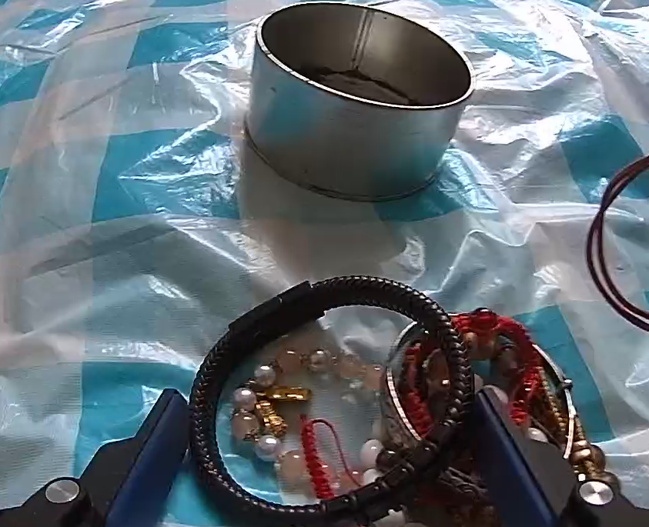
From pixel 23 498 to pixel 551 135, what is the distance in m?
0.277

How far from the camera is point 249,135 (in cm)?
20.7

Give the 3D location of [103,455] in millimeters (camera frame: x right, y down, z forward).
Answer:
(-44, 38, 83)

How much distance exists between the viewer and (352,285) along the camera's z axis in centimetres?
13.9

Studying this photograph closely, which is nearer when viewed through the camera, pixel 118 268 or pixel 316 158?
pixel 118 268

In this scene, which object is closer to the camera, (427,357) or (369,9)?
(427,357)

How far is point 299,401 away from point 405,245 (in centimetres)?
7.7

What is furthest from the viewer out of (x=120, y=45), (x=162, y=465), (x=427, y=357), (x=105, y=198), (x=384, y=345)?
(x=120, y=45)

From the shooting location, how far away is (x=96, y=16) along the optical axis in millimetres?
291

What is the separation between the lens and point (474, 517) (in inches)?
4.10

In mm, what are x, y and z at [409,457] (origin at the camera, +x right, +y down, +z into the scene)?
(20, 45, 102)

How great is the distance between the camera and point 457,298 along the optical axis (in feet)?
0.539

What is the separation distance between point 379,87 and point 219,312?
158 mm

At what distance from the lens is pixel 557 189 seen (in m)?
0.214

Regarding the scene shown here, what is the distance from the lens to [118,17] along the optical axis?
11.06 inches

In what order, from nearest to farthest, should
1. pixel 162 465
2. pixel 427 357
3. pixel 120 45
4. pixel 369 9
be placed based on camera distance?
1. pixel 162 465
2. pixel 427 357
3. pixel 369 9
4. pixel 120 45

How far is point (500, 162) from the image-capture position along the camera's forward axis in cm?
22.3

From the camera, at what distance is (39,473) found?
10.1cm

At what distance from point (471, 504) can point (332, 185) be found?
0.131 m

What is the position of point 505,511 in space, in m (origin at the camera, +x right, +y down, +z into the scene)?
(0.037, 0.050, 0.082)

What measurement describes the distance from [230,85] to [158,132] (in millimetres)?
51

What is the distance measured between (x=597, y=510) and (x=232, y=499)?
80 mm

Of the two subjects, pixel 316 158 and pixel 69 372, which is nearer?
pixel 69 372
